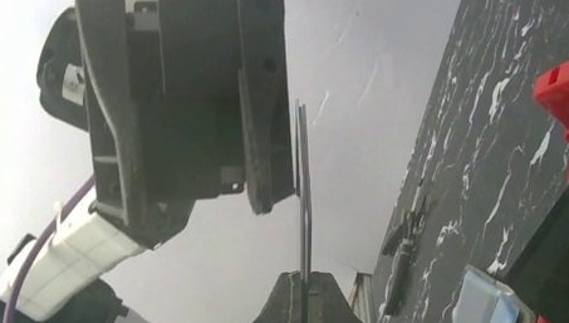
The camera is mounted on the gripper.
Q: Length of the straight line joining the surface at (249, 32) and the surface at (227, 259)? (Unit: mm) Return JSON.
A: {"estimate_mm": 724}
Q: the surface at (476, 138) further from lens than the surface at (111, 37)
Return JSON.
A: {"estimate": true}
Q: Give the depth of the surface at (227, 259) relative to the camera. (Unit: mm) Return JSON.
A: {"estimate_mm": 945}
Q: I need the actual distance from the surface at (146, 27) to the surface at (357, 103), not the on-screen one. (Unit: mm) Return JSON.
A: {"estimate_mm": 578}
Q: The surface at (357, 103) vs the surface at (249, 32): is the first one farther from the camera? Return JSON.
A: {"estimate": true}
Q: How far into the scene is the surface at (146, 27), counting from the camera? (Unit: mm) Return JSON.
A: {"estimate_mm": 278}
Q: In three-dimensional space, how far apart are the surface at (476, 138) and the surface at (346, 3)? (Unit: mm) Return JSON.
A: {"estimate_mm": 349}
